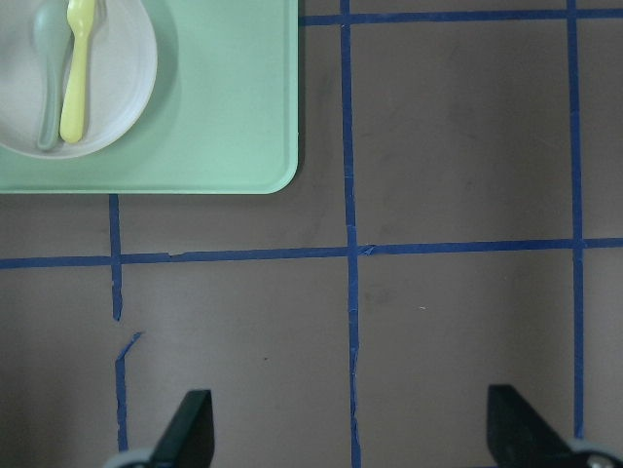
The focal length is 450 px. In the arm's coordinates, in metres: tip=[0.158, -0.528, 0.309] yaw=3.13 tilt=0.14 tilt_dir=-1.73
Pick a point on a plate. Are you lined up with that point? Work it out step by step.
Plate: pixel (124, 51)
Going straight down, the gripper lands at: (321, 302)
Error right in the image ≈ -0.197 m
Error up in the image ≈ 0.260 m
Image right, in the arm's axes = (cos(yaw), sin(yaw)) = (cos(3.13), sin(3.13)) = (-1.000, 0.012)
Image up, in the arm's axes = (-sin(yaw), cos(yaw)) = (-0.012, -1.000)
Move = error right × image right + error up × image up = -0.197 × (-1.000, 0.012) + 0.260 × (-0.012, -1.000) = (0.194, -0.262) m
Target = tip + move = (0.158, -0.528) + (0.194, -0.262) = (0.352, -0.790) m
Distance to move = √(0.194² + (-0.262)²) = 0.326 m
Lined up (within 0.02 m)? 0.326 ≥ 0.02, so no
